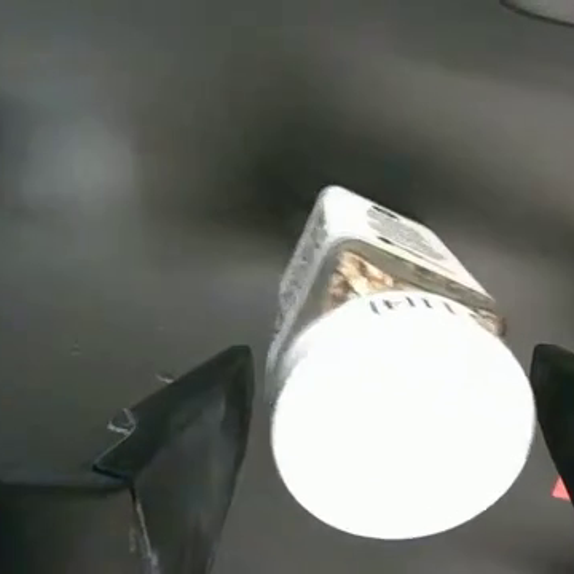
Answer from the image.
In this image, how far are the gripper's fingertips from the white lid at pixel (407, 407)? Tell me briefly. 19 mm from the fingertips.
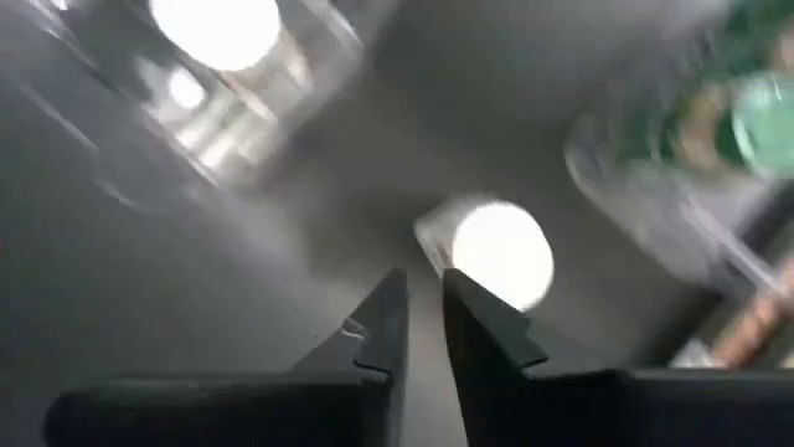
In this image, how far are the gripper's fingertips from the white lid at pixel (225, 31)? Tell me briefly. 142 mm from the fingertips.
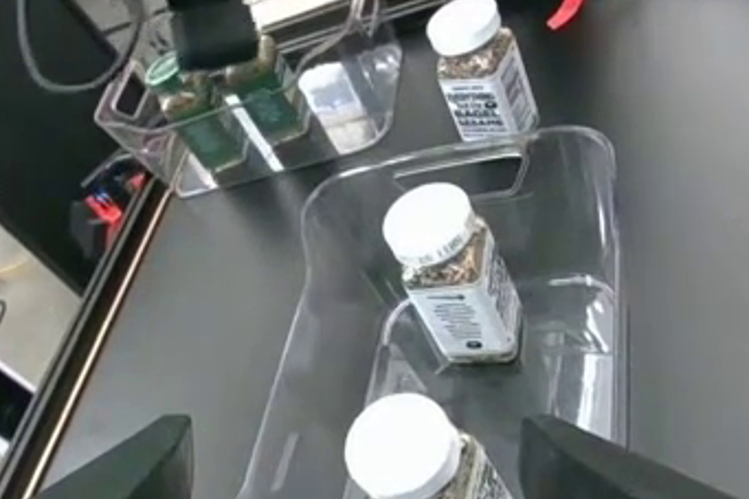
In this image, how far are the gripper's fingertips from the white-lidded jar at pixel (422, 469)? Tell me briefly. 175 mm from the fingertips.
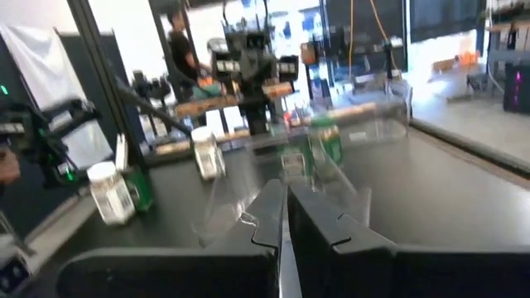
In this image, how far are the gripper's fingertips from the green-lidded spice jar at pixel (138, 185)? Tell me briefly. 390 mm from the fingertips.
